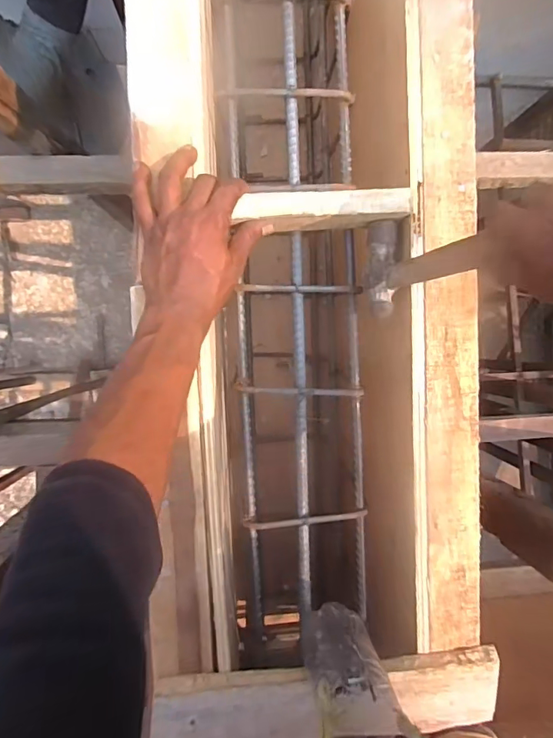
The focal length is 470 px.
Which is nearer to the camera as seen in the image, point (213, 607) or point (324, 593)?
point (213, 607)

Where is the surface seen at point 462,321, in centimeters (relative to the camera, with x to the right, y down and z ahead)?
(19.0, -4.9, 47.4)

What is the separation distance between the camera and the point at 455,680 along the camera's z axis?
1.599 ft

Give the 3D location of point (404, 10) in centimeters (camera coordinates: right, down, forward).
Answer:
(12.5, -34.9, 45.4)

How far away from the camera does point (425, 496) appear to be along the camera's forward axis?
484 millimetres

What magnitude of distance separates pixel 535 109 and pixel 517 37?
30.0 cm

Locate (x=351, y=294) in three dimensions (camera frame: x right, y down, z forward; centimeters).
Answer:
(8.3, -8.3, 52.2)

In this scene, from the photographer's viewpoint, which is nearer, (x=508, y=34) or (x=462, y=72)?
(x=462, y=72)

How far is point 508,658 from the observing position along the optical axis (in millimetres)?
872

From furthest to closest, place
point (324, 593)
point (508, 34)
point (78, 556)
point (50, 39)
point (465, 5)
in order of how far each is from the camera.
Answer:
point (508, 34)
point (50, 39)
point (324, 593)
point (465, 5)
point (78, 556)

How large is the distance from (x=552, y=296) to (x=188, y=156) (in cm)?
32.7

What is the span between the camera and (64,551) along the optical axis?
253mm

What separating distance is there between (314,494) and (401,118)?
0.619 metres

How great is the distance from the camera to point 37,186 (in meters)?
0.841

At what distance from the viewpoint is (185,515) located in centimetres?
47.0

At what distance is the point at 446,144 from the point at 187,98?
25.7cm

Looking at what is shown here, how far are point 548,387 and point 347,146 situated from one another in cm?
186.0

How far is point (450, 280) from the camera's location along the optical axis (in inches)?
18.67

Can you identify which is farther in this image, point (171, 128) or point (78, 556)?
point (171, 128)

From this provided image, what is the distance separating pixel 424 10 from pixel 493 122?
6.061ft

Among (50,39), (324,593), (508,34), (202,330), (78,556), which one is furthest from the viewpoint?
(508,34)

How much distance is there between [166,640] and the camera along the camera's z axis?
0.477 metres

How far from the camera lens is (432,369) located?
1.566 feet
